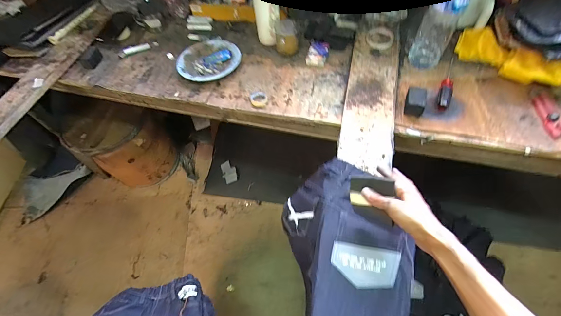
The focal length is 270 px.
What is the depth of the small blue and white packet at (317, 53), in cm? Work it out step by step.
Opposite edges: (317, 41), (317, 66)
Real size across the line of sight ~ 7.9 cm
Size in the image = 66 - 41 = 25 px
Depth = focal length * real size / size in the image = 270 * 7.9 / 25 = 85.3 cm
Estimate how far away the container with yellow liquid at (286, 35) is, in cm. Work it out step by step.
Opposite edges: (285, 18), (288, 56)
Real size across the line of sight ~ 11.8 cm
Size in the image = sqrt((288 - 285)**2 + (56 - 18)**2) = 38 px
Depth = focal length * real size / size in the image = 270 * 11.8 / 38 = 83.8 cm
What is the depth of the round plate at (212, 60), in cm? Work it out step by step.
Opposite edges: (176, 70), (241, 51)
Real size across the line of sight ~ 21.3 cm
Size in the image = sqrt((241 - 176)**2 + (70 - 51)**2) = 68 px
Depth = focal length * real size / size in the image = 270 * 21.3 / 68 = 84.6 cm
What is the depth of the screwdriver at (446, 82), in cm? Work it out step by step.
Opposite edges: (453, 56), (439, 111)
Real size across the line of sight ~ 15.5 cm
Size in the image = sqrt((453 - 439)**2 + (111 - 56)**2) = 57 px
Depth = focal length * real size / size in the image = 270 * 15.5 / 57 = 73.4 cm
